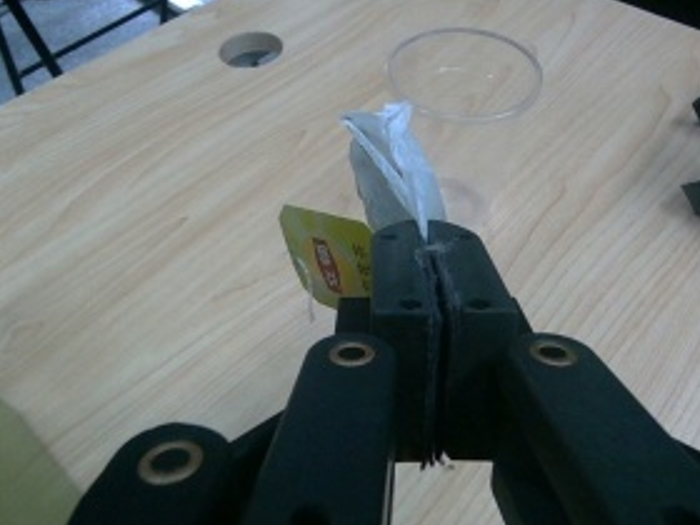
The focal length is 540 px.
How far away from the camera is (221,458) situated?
59mm

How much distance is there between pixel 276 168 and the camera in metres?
0.34

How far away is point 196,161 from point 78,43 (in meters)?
1.22

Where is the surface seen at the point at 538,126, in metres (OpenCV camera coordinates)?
(0.127, -0.091, 0.357)

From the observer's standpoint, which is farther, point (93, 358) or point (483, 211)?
point (483, 211)

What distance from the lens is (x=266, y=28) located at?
17.44 inches

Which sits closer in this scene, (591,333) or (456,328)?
(456,328)

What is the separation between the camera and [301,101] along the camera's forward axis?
0.38m

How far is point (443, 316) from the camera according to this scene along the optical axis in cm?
8.4

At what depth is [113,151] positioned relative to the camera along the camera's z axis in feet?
1.18

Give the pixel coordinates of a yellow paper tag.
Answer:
(328, 251)

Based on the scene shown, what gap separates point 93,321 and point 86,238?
0.06m

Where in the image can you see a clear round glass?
(466, 71)

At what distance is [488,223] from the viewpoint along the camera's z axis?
0.31m

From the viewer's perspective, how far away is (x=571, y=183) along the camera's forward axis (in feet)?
1.06

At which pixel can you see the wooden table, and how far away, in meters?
[91, 238], 0.318 meters

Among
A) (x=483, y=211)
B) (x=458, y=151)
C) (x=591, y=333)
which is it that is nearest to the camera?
(x=458, y=151)

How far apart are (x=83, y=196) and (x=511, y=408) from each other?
0.33 meters

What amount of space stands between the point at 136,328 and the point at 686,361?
0.27m

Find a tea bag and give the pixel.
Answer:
(393, 168)

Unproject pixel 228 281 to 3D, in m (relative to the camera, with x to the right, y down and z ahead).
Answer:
(-0.065, 0.010, 0.294)
